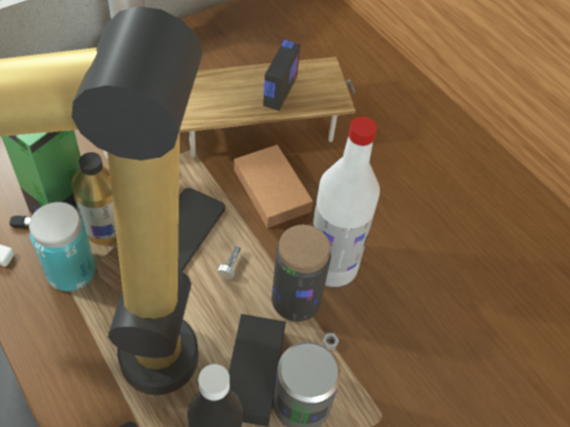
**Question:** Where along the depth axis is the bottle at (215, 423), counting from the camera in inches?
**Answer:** approx. 29 inches

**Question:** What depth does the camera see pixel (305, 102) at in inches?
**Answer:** approx. 45 inches

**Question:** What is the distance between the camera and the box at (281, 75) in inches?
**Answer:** approx. 42 inches

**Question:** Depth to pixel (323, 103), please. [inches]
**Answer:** approx. 45 inches

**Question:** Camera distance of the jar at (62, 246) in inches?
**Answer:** approx. 36 inches

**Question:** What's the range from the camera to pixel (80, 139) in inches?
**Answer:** approx. 46 inches

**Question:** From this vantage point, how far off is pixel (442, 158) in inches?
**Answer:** approx. 47 inches

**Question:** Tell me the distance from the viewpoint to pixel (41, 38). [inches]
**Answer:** approx. 48 inches

